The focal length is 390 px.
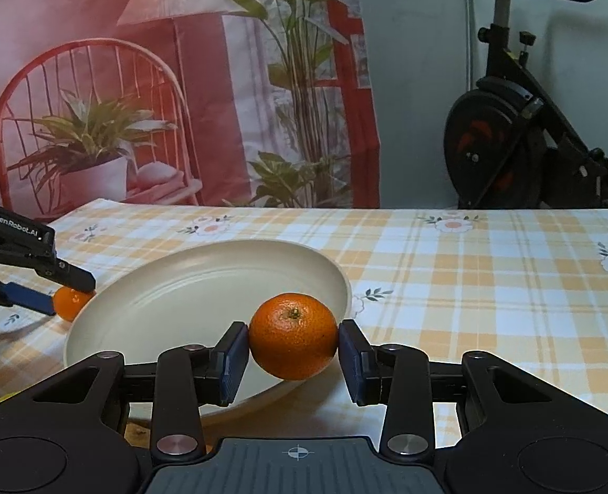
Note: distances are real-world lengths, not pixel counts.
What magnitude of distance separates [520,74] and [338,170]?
64.3 centimetres

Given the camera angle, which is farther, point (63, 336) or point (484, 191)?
point (484, 191)

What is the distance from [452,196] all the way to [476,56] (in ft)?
1.963

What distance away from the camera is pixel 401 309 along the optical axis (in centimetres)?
25.9

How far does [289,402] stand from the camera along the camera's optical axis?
198 millimetres

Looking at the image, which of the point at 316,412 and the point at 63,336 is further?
the point at 63,336

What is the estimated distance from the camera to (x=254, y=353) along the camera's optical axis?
0.440ft

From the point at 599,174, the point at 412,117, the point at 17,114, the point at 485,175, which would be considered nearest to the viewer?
the point at 17,114

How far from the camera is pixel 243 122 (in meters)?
0.820

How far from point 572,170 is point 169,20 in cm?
103.6

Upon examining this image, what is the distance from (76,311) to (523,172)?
1.201 m

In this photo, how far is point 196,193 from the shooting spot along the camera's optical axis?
81.6 cm

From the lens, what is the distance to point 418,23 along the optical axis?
4.190 feet

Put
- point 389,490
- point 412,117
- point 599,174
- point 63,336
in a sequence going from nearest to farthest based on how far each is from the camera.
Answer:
1. point 389,490
2. point 63,336
3. point 599,174
4. point 412,117

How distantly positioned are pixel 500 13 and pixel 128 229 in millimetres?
1164

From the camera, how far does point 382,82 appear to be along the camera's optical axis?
4.454 ft

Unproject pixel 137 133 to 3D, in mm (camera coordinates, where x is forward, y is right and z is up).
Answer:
(699, -327, 223)

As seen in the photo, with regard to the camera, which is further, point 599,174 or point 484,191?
point 484,191

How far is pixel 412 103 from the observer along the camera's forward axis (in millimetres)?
1395

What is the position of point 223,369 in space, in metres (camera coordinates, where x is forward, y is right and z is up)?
(0.099, -0.021, -0.032)

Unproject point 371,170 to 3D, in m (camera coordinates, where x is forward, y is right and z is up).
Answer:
(1.042, 0.185, 0.206)

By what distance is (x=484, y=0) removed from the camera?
1236 mm

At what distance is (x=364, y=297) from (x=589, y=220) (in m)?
0.267
